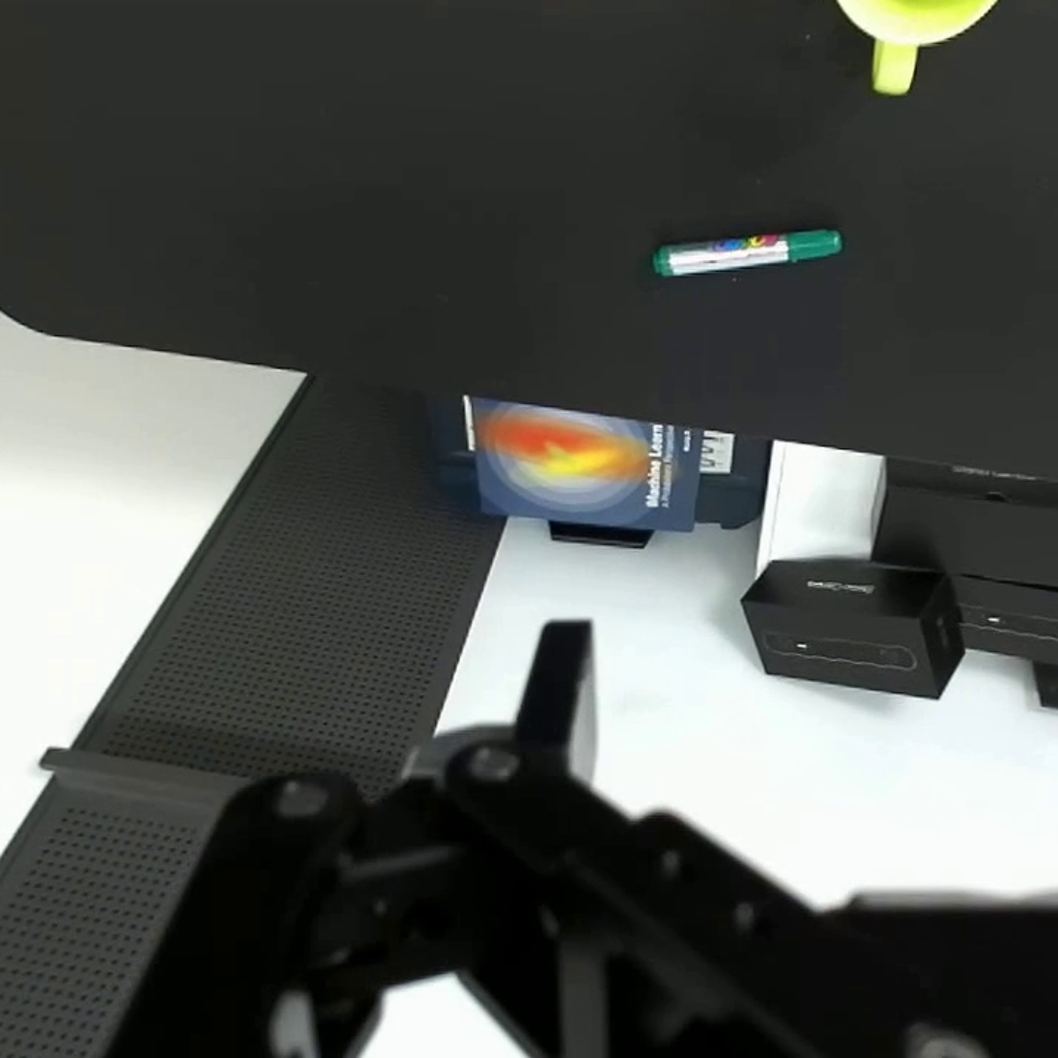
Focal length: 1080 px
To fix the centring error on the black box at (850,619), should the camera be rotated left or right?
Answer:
Right.
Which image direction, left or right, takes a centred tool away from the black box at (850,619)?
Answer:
Left.
